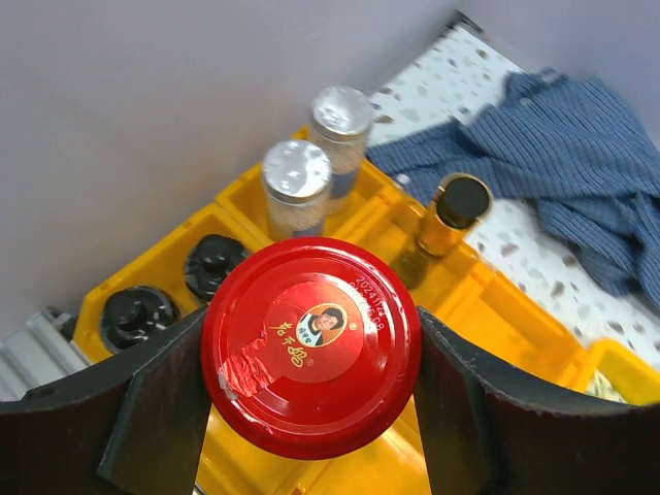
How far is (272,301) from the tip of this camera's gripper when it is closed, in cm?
3.4

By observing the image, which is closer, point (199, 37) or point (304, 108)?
point (199, 37)

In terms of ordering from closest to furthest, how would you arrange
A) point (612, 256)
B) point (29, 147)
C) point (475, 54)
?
1. point (29, 147)
2. point (612, 256)
3. point (475, 54)

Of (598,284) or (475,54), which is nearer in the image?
(598,284)

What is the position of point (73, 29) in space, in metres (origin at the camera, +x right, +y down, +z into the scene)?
(-0.161, -0.135, 0.243)

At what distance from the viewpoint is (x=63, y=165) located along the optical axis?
30.5cm

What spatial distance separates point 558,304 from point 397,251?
20.3 centimetres

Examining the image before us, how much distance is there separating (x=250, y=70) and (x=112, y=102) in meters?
0.14

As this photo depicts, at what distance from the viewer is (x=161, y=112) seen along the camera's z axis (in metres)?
0.34

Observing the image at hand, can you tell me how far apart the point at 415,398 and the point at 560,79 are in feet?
1.87

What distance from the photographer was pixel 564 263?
49.9cm

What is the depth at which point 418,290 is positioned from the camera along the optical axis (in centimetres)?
45.9

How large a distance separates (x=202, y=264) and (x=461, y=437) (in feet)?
0.84

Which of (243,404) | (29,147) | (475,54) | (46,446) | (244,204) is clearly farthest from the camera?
(475,54)

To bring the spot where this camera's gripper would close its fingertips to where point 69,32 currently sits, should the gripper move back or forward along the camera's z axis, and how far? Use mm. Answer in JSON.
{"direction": "forward", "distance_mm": 95}

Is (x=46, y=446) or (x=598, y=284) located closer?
(x=46, y=446)

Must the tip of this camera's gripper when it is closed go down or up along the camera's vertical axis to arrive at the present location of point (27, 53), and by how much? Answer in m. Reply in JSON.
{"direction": "up", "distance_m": 0.140}

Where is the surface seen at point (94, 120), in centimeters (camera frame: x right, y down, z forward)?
(-18.1, -9.8, 29.8)

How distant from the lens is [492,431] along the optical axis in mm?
72

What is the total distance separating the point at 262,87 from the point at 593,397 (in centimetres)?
42.1

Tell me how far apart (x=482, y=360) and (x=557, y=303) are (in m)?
0.45

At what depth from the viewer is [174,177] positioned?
41.6 cm

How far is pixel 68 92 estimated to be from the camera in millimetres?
268

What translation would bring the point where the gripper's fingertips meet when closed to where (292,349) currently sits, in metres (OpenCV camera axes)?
(-0.004, 0.003, -0.036)

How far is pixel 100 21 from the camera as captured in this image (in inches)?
9.90

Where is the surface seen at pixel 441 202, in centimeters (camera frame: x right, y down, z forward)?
(8.2, -3.7, 31.2)

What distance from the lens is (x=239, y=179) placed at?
1.338 ft
